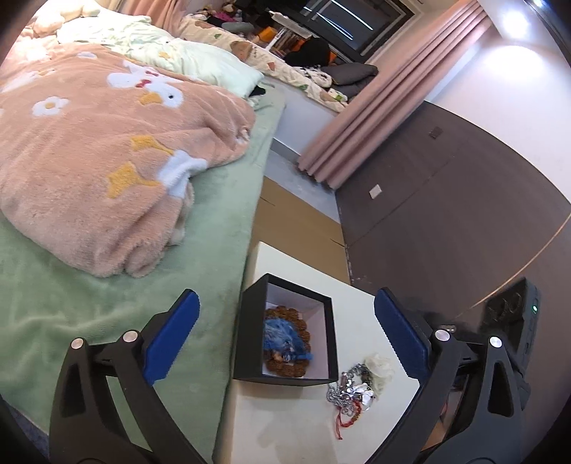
Euclidean distance point <192, 267> to point <460, 219> (cm) = 106.4
Euclidean distance point <304, 414> to point <351, 147> (cm) = 164.1
Euclidean distance point <167, 197> to point <359, 181> (cm) = 165.7
point <304, 414> camera distance (cm) = 20.4
